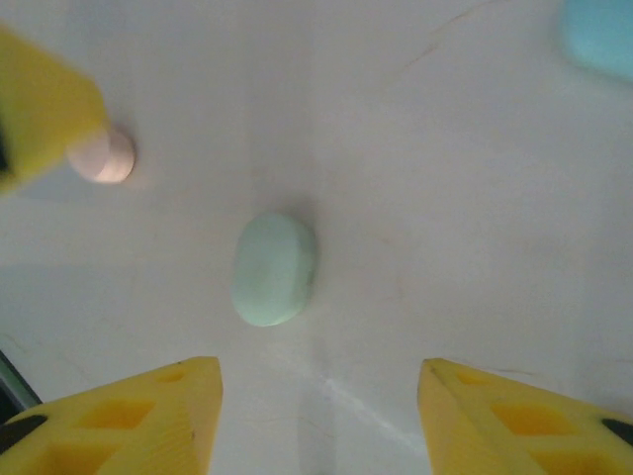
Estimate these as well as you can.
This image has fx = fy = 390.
Query: In this image, would the mint charging case at 274,269 be right or left of the pink charging case at 105,155?
[1] left
[2] right
Result: 2
Query: I'm curious, is the mint charging case at 274,269 wider than 30 mm?
[1] No
[2] Yes
Result: 2
Query: If the robot picked up the blue charging case at 598,34, which horizontal direction would it need to carry it to reach the pink charging case at 105,155?
[1] left
[2] right
Result: 1
Query: If the robot picked up the mint charging case at 274,269 and carried it to the blue charging case at 598,34, would that object end up farther from the camera or closer to it than where it started?
[1] closer
[2] farther
Result: 1
Query: which direction in depth does the blue charging case at 598,34 travel to get to the pink charging case at 105,155: farther from the camera or closer to it?
[1] farther
[2] closer
Result: 1
